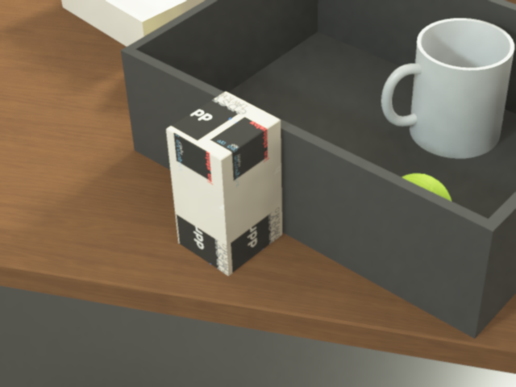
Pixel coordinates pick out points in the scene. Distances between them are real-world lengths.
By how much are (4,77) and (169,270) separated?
14.73 inches

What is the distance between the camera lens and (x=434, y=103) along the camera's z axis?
971 mm

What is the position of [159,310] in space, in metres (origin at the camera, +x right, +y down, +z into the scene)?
(-0.087, 0.103, 0.894)

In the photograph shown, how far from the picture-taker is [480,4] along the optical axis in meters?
1.012

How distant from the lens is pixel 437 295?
0.830m

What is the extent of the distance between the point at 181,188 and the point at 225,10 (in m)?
0.248

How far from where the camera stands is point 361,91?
1093mm

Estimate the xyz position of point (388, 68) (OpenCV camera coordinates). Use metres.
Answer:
(0.145, -0.140, 1.125)

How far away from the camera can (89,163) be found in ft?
3.334

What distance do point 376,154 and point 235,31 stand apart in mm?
201

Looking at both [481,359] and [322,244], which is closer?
[481,359]

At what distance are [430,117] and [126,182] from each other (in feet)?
0.997

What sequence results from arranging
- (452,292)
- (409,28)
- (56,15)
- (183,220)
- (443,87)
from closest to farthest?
(452,292) → (183,220) → (443,87) → (409,28) → (56,15)

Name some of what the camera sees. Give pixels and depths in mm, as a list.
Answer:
- box [226, 181]: 823 mm

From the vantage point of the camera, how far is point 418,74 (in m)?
0.978

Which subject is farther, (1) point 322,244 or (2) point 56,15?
(2) point 56,15

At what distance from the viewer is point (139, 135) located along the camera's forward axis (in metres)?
1.009

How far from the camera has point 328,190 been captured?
85.4 cm
